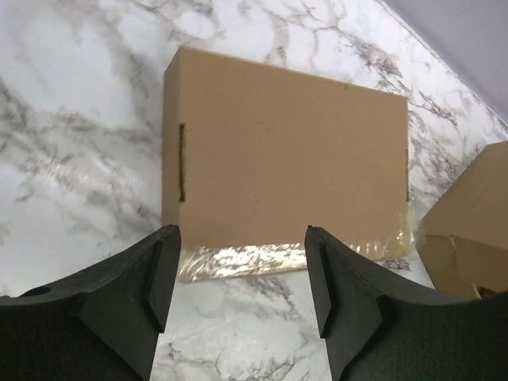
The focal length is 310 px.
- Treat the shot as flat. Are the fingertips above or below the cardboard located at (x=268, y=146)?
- Below.
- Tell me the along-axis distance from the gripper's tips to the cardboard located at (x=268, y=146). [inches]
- 4.9 in forward.
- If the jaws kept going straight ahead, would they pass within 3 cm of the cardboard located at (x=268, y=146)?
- No
